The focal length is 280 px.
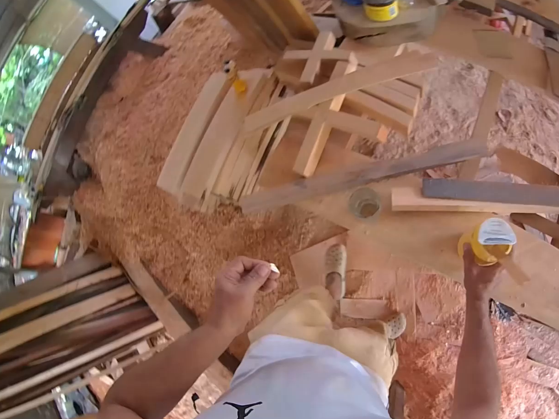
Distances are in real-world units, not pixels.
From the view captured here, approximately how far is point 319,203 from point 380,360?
459 mm

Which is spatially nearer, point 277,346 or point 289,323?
point 277,346

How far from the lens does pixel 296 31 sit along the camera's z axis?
807mm

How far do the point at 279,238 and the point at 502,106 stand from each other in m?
1.580

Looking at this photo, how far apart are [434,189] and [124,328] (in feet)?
6.891

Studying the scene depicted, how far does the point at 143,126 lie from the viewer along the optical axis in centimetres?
210.7

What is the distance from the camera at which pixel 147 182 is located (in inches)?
80.79

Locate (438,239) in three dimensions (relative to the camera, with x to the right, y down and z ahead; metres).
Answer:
(0.391, 0.073, 0.621)

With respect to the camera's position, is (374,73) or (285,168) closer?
(374,73)

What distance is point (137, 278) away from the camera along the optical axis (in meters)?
1.905

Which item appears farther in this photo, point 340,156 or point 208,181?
point 208,181

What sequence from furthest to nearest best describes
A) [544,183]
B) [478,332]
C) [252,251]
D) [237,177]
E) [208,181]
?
1. [252,251]
2. [237,177]
3. [208,181]
4. [544,183]
5. [478,332]

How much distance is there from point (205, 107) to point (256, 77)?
30.8 cm

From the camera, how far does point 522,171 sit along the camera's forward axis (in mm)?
550

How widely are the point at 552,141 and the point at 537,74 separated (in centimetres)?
91.5

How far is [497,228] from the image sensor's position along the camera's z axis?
448 millimetres

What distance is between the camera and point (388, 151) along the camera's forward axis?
148.6 centimetres

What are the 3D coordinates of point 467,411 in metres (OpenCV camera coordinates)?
(0.285, 0.329, 0.290)

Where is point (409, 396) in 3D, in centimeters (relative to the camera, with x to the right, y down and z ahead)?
(52.5, 81.8, 93.3)

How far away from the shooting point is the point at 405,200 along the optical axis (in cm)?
64.1

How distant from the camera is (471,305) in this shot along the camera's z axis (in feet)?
1.488

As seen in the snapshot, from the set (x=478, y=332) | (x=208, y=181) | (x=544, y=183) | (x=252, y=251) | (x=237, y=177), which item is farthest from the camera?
(x=252, y=251)

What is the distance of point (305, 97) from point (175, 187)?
37.23 inches
